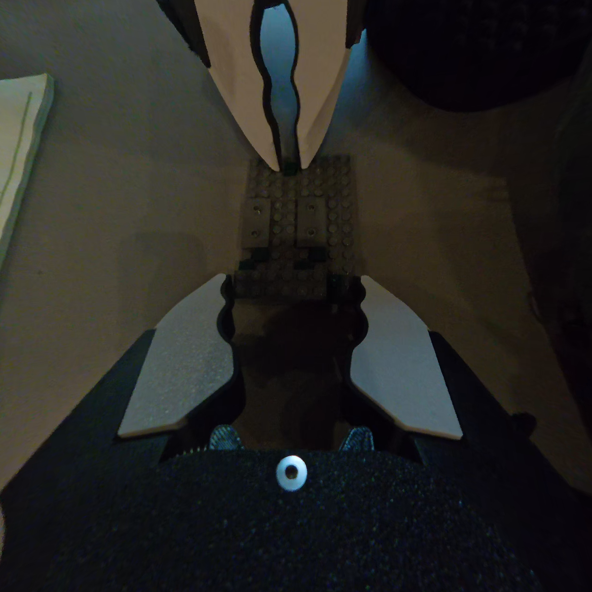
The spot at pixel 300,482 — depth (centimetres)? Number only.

5.0

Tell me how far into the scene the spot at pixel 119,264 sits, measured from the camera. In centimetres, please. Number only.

16.0

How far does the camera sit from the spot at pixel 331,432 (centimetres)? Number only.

13.1

